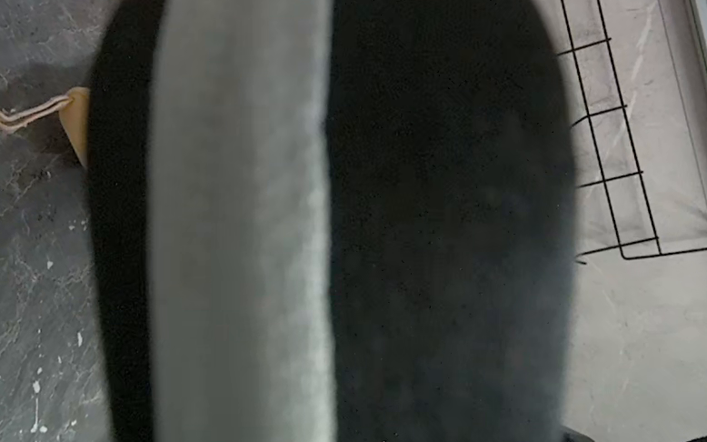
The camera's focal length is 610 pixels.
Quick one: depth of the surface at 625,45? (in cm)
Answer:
about 70.4 centimetres
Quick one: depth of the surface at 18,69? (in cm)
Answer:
about 34.2 centimetres
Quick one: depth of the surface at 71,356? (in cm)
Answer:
about 35.8 centimetres
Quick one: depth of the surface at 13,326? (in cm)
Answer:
about 32.2 centimetres
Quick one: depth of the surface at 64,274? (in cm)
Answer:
about 35.8 centimetres
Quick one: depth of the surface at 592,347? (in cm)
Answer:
about 81.9 centimetres
